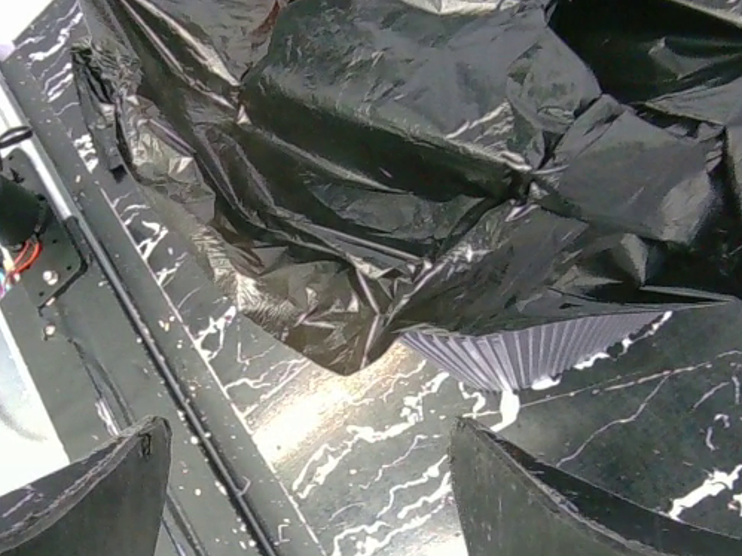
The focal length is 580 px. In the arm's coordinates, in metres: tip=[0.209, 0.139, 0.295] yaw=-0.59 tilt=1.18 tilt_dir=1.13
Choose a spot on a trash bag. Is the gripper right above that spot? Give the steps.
Trash bag: at (382, 167)
Spot straight below the gripper: (457, 490)
Offset right in the picture ≈ 0.026 m (measured in the arm's xy plane; from this camera angle, the point appears left of the landing spot)
Offset up in the picture ≈ 0.062 m
Picture right, in the arm's axes = (cos(yaw), sin(yaw)) = (cos(-0.59), sin(-0.59)) = (0.831, -0.556)
Picture up, in the arm's axes = (-sin(yaw), cos(yaw)) = (0.556, 0.831)
Move = offset right · picture right + offset up · picture up = 0.026 · (0.831, -0.556) + 0.062 · (0.556, 0.831) = (0.056, 0.037) m
New position = tip + move = (0.209, 0.139) + (0.056, 0.037) = (0.265, 0.176) m
Distance to move = √(0.056² + 0.037²) = 0.067 m
Lined up (within 0.02 m)? 0.067 ≥ 0.02, so no
